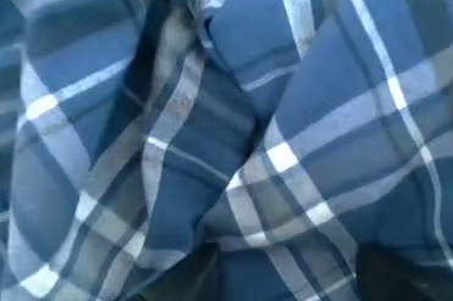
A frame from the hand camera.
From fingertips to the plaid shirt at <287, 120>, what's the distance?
1.7 inches
